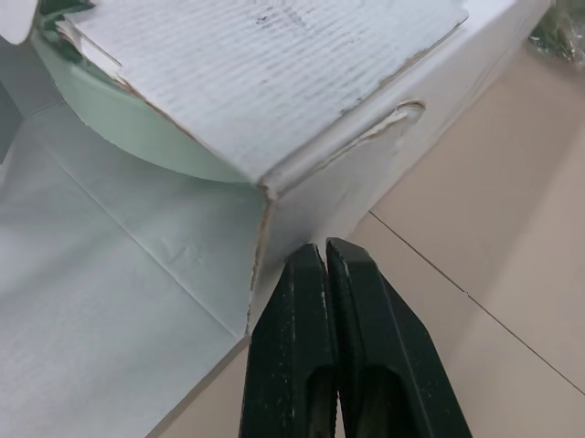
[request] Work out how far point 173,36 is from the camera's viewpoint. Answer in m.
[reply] 0.074
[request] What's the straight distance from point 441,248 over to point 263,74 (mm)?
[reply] 124
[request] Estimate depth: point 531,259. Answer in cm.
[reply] 16.7
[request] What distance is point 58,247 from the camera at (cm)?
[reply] 13.4
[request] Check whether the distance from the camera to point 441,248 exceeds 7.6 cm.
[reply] Yes.
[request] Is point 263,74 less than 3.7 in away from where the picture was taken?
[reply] Yes.
